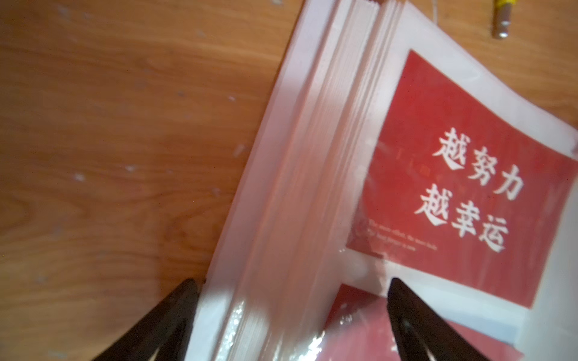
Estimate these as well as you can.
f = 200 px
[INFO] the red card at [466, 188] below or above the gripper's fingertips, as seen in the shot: above
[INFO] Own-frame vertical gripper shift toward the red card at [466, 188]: up
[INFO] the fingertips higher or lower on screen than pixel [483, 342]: higher
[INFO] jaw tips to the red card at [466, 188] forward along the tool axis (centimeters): 3
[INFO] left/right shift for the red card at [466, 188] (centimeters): 10 to the right
